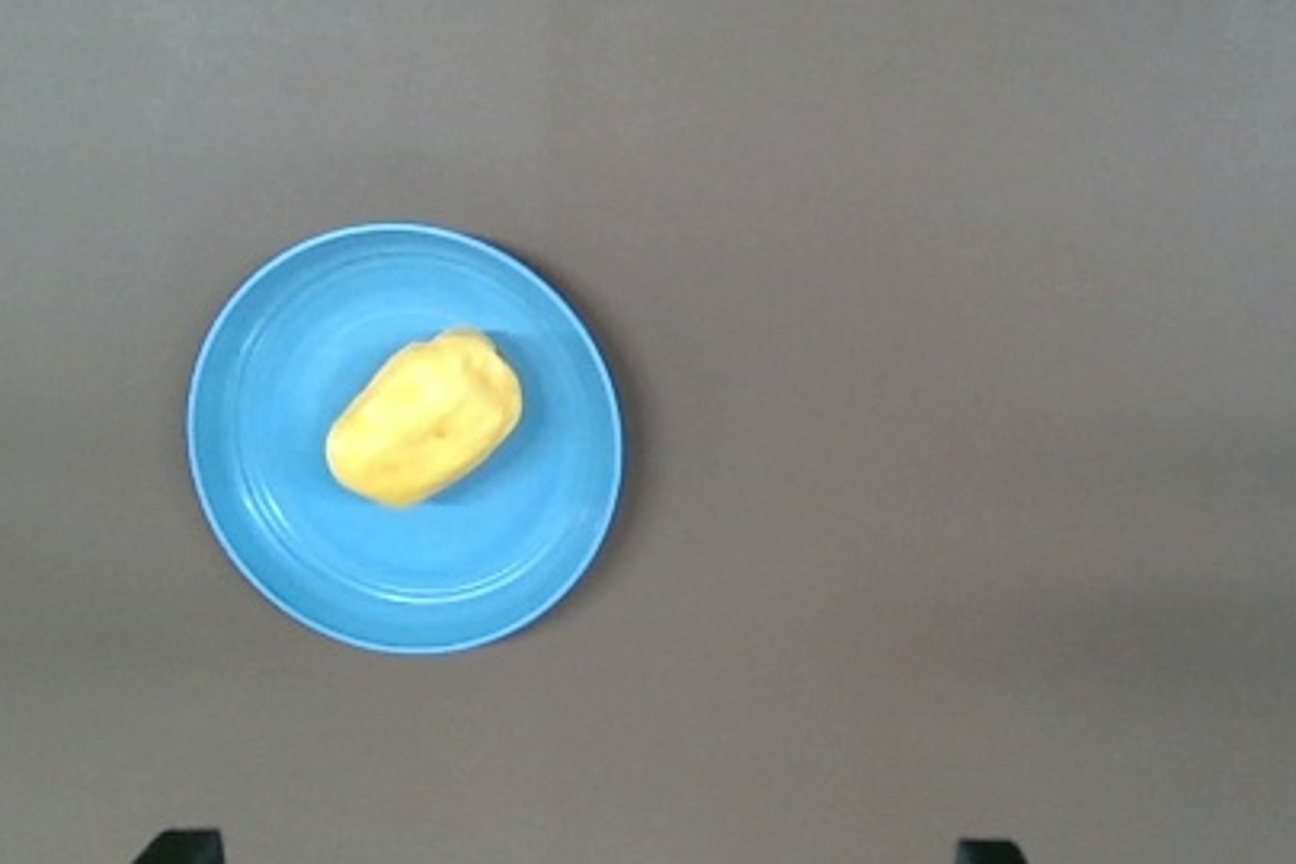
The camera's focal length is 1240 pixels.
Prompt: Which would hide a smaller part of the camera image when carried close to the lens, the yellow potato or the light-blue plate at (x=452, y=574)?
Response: the yellow potato

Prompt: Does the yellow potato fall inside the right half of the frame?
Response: no

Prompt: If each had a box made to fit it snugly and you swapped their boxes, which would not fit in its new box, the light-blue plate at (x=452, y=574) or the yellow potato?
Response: the light-blue plate

